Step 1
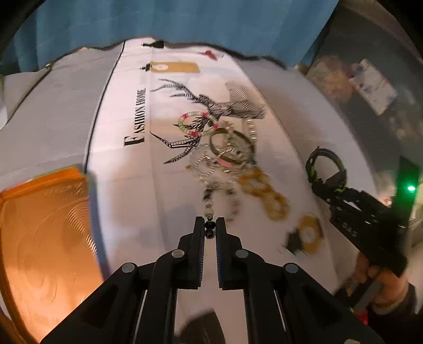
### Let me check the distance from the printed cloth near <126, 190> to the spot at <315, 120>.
around 16.9 in

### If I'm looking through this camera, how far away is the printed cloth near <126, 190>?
around 6.4 in

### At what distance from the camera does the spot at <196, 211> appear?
around 6.7 in

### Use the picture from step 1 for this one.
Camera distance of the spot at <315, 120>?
around 13.1 in

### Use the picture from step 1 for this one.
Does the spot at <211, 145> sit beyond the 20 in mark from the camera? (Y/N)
N

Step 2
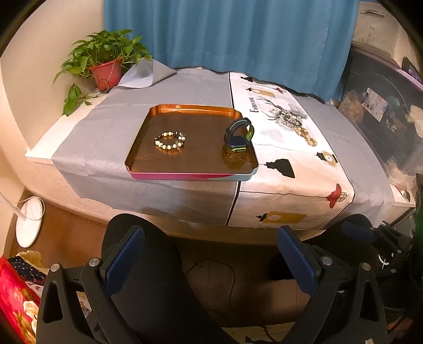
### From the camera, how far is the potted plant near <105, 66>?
around 17.1 in

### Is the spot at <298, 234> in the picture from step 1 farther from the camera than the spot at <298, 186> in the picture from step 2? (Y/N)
N

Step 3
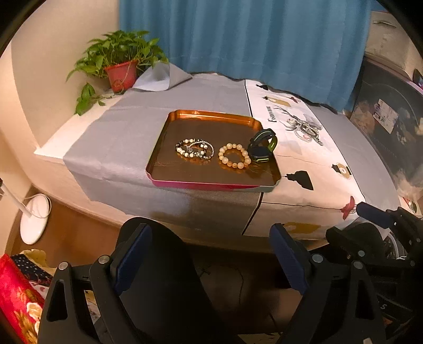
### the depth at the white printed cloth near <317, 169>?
around 13.5 in

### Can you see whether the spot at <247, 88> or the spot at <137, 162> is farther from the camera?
the spot at <247, 88>

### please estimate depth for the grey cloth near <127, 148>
around 13.3 in

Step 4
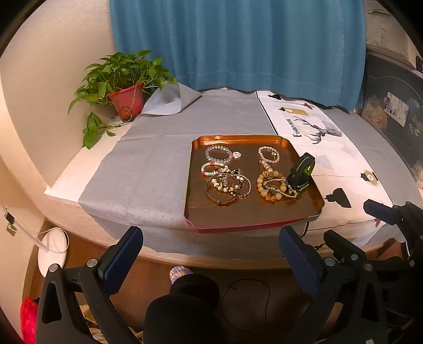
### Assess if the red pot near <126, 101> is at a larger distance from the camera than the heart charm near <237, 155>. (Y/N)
Y

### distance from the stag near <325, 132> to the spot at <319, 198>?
around 13.7 in

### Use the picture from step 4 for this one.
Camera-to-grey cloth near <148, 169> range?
around 14.3 in

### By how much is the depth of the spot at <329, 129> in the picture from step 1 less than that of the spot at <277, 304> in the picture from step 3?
8.2 in

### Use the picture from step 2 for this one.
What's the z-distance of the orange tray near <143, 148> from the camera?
around 12.9 in

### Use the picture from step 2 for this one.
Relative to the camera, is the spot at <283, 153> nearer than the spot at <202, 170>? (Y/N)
N

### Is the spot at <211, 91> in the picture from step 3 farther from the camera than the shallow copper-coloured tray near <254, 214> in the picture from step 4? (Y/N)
Y

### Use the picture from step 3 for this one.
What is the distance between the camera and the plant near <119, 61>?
around 18.2 in

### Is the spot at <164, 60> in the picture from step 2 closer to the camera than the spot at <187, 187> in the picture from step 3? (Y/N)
N

